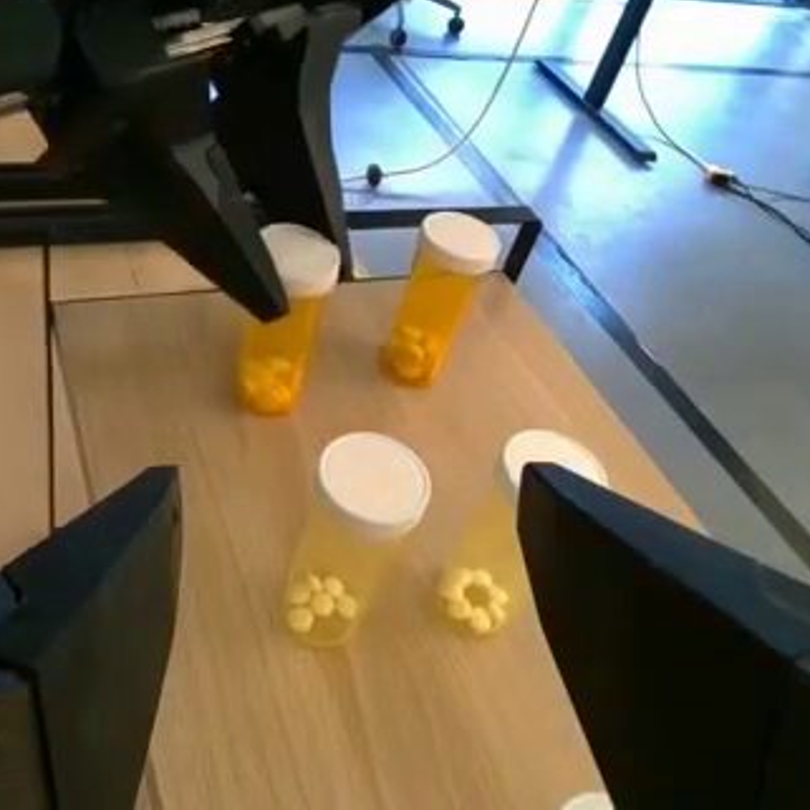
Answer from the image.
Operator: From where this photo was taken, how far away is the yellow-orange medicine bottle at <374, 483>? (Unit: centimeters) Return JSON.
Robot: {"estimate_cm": 18.3}
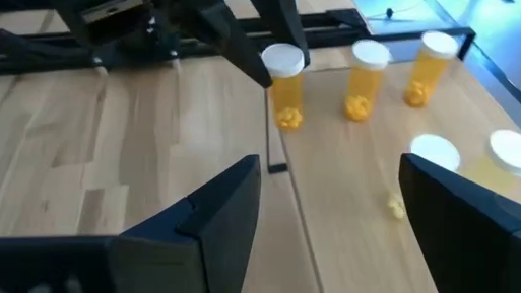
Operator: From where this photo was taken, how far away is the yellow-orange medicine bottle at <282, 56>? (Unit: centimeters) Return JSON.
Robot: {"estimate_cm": 22.3}
